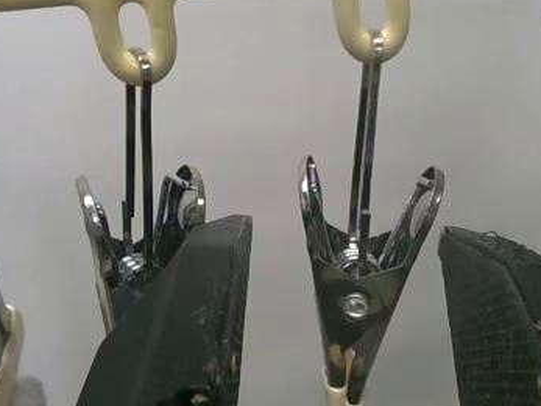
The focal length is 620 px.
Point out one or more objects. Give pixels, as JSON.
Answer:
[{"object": "empty metal clip", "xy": [356, 286]}]

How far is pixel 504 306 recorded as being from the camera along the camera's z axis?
7.7cm

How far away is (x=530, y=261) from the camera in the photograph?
0.264ft

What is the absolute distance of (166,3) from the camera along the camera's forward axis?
181 millimetres

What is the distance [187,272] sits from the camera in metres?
0.079

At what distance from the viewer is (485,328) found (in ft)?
0.269

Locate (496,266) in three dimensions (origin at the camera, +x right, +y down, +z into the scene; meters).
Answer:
(0.031, 0.009, 0.083)

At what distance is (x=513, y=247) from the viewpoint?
0.283ft

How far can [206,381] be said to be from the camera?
2.52 inches

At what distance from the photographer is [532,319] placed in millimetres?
70
